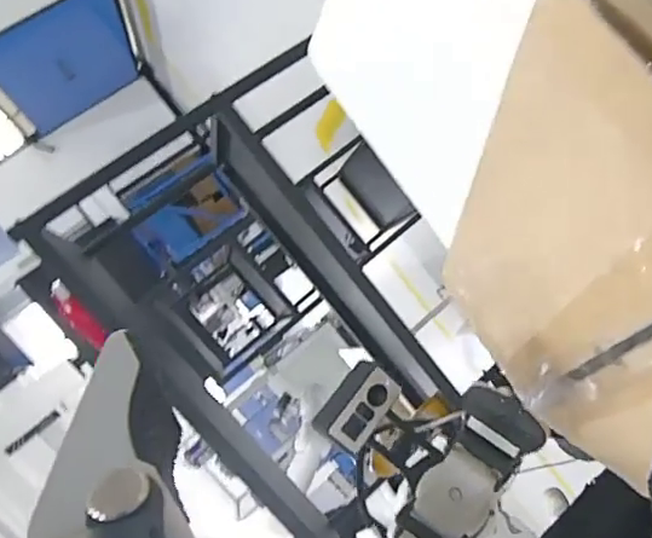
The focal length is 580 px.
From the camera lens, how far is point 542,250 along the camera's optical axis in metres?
0.298

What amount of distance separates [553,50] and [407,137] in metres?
0.538

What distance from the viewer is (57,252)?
888 millimetres

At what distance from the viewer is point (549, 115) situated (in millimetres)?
227

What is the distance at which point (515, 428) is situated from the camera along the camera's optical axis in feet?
1.171

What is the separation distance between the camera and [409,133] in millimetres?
725

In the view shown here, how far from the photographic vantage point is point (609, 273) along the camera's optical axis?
25.2cm

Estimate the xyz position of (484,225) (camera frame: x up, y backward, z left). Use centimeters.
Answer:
(2.2, -34.7, -9.2)

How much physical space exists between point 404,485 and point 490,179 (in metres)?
0.236

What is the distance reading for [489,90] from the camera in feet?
1.723

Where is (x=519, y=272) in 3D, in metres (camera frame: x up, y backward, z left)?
(-0.007, -0.337, -0.112)

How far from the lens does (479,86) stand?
21.15 inches

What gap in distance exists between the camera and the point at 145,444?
100mm

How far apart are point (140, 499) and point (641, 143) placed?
182 millimetres

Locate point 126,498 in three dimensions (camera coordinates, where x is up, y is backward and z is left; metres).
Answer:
(-0.031, -0.083, 0.026)
